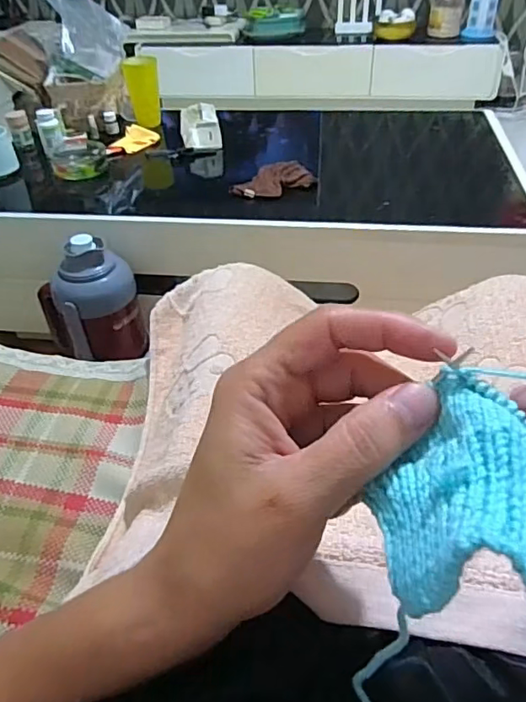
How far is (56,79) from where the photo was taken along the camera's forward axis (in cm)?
136.2

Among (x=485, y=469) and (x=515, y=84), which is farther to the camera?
(x=515, y=84)

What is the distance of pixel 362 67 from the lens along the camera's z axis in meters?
2.451

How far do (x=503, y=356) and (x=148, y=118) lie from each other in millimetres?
1202

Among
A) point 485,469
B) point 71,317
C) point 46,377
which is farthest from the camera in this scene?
point 71,317

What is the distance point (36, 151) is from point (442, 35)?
181.5 centimetres

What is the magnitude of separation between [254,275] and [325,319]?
1.559 feet

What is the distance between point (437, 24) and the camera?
229.5 centimetres

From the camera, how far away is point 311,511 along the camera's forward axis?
0.170 m

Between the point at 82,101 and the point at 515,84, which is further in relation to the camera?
the point at 515,84

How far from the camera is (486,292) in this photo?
2.063 ft

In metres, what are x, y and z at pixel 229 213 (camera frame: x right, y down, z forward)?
(-0.175, -0.719, 2.875)

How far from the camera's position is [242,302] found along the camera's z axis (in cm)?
63.3

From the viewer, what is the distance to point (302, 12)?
2.543 meters

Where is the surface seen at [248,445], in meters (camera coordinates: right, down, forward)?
(-0.005, 0.032, 0.185)

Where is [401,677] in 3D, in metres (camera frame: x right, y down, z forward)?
(0.054, 0.126, 0.213)

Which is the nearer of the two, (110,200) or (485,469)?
(485,469)

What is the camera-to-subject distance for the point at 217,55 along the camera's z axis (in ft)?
8.073

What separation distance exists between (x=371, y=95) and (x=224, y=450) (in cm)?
268.7

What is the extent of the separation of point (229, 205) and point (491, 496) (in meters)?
2.862

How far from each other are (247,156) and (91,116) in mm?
1535

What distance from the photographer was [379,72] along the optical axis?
96.49 inches

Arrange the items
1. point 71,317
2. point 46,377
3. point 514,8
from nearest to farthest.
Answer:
point 46,377 → point 71,317 → point 514,8
